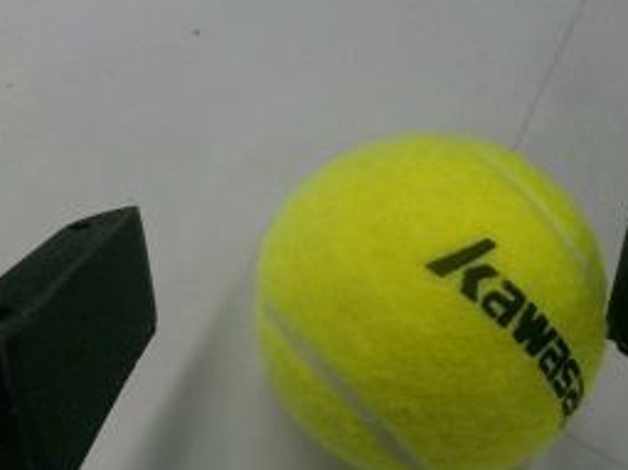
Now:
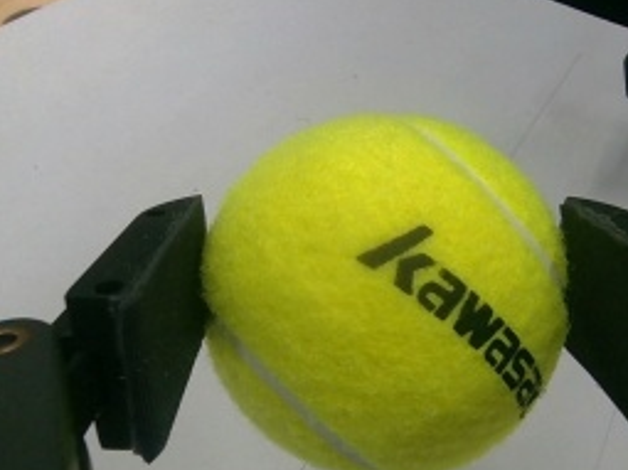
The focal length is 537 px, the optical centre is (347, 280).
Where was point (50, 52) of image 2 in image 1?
out of view
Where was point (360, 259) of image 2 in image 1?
moved
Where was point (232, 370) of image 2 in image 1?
on the gripper
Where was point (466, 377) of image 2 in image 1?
moved
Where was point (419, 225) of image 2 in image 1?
moved
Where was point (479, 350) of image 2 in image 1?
moved
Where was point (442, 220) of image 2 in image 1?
moved
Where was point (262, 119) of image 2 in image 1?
out of view
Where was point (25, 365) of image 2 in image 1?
on the gripper
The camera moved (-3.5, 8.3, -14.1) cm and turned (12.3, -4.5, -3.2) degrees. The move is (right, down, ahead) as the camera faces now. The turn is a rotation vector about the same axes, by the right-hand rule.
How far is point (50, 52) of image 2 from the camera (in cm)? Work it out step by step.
Match in image 1: out of view, so can't triangulate
Depth ≈ 31.2 cm
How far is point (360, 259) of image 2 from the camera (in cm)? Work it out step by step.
Match in image 1: it moved, so can't triangulate
Depth ≈ 6.7 cm
